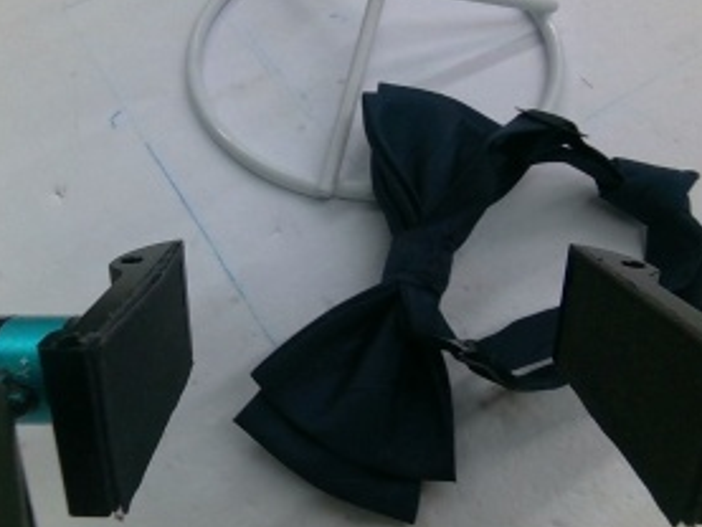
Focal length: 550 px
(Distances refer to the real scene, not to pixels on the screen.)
- range the spot at [657, 399] to the spot at [571, 201]: 10.9 cm
- line length the spot at [163, 44] to the spot at [201, 216]: 8.2 cm
- nearer the camera, the spot at [470, 490] or the spot at [571, 201]: The spot at [470, 490]
- the spot at [163, 44] camera distance: 20.6 cm
